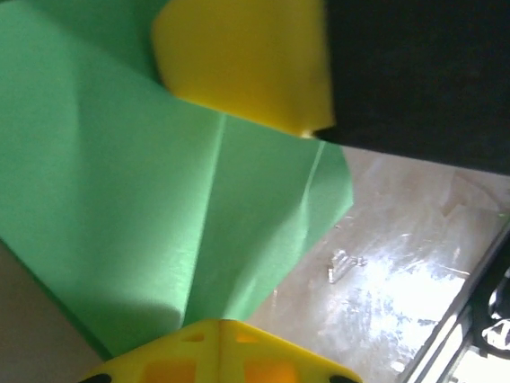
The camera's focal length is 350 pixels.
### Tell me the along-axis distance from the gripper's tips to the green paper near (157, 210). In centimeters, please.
0.6 centimeters

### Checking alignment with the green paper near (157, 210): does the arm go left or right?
left

